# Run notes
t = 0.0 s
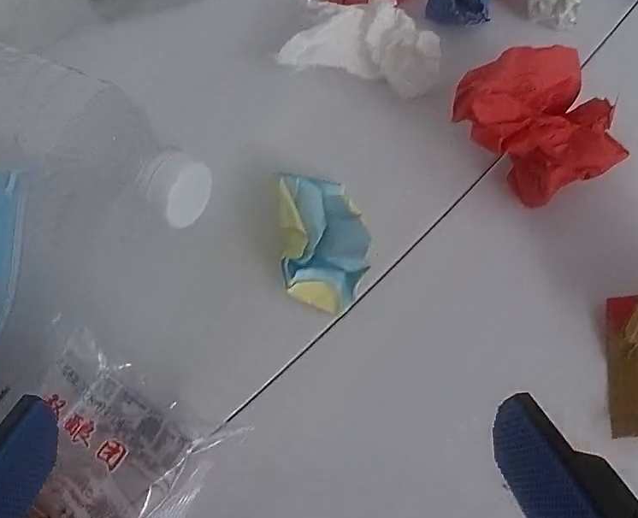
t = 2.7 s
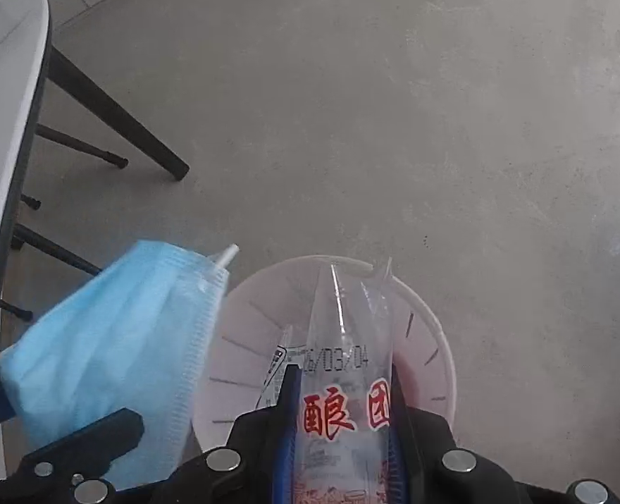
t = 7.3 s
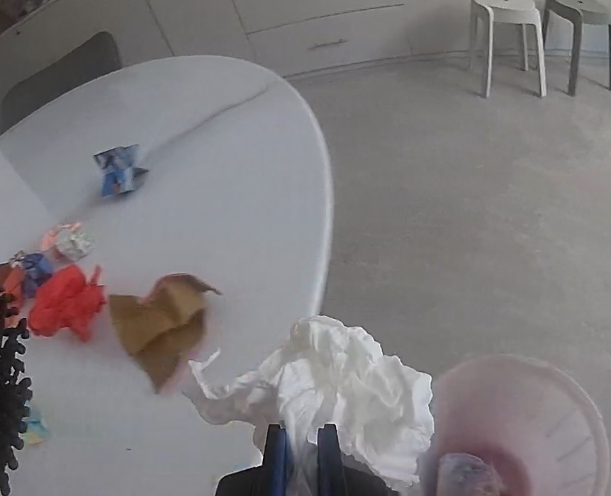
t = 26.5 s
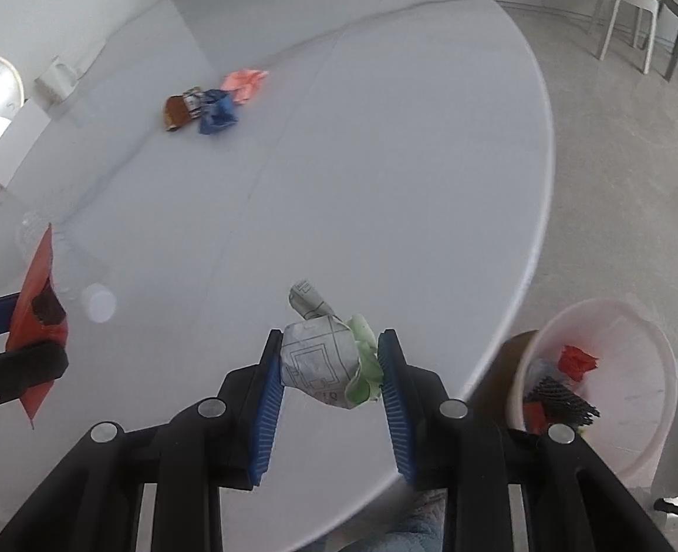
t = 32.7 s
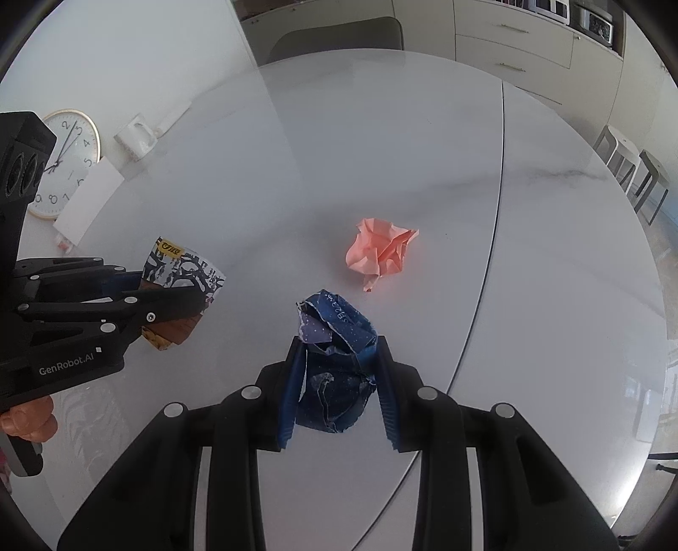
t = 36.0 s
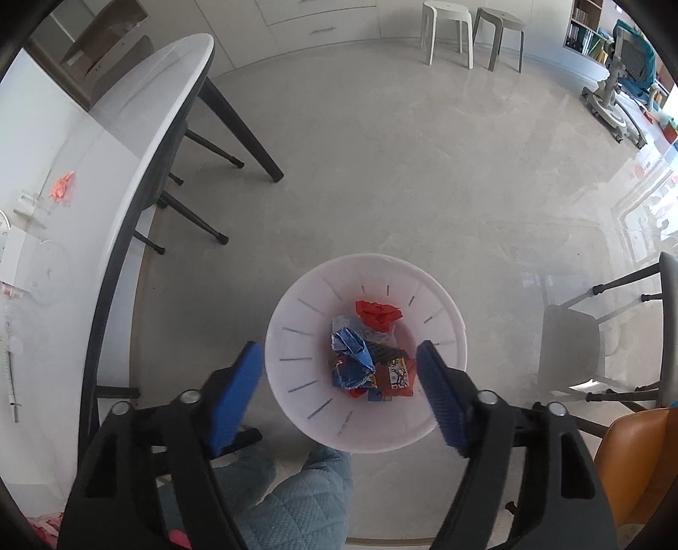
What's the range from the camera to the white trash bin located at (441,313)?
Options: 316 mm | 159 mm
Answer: 316 mm
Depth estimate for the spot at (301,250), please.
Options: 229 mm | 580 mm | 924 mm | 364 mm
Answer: 924 mm
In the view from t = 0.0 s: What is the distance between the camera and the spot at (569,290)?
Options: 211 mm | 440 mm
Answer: 211 mm
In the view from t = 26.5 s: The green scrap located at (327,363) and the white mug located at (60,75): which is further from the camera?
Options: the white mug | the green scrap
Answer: the white mug
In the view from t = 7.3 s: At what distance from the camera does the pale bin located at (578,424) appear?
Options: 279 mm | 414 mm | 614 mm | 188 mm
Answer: 414 mm
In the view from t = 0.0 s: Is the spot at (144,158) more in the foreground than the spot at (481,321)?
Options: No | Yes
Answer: No
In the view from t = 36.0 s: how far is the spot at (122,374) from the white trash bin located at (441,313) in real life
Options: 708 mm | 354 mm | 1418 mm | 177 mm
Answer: 1418 mm
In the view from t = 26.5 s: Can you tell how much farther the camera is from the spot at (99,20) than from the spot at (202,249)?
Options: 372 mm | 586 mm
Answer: 372 mm
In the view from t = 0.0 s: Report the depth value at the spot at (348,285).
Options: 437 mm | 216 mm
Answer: 216 mm
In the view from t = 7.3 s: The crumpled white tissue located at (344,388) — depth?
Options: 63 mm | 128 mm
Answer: 128 mm
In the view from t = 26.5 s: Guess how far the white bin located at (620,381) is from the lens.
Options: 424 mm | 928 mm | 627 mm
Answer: 424 mm
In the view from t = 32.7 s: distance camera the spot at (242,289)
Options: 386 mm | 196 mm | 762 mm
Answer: 196 mm
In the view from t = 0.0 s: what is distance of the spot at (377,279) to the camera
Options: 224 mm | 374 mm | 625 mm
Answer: 224 mm
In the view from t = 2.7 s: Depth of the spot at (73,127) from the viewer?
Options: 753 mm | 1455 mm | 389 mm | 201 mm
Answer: 1455 mm
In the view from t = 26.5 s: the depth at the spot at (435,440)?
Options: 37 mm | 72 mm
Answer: 72 mm
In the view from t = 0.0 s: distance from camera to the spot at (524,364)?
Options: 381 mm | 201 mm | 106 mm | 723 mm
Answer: 201 mm
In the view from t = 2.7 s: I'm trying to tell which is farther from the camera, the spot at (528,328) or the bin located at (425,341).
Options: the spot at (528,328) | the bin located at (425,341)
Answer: the spot at (528,328)
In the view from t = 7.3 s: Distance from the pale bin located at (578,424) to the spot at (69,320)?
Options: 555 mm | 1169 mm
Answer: 555 mm
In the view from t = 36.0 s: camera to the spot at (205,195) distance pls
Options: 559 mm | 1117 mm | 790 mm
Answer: 1117 mm
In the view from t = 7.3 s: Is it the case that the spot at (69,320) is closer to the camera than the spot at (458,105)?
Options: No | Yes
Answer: Yes
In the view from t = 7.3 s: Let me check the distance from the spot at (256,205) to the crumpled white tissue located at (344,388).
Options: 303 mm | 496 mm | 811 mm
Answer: 303 mm
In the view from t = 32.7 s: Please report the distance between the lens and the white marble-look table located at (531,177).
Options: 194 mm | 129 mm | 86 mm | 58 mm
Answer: 194 mm
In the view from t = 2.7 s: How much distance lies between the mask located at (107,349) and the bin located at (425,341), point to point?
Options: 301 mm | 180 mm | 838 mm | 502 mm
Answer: 301 mm
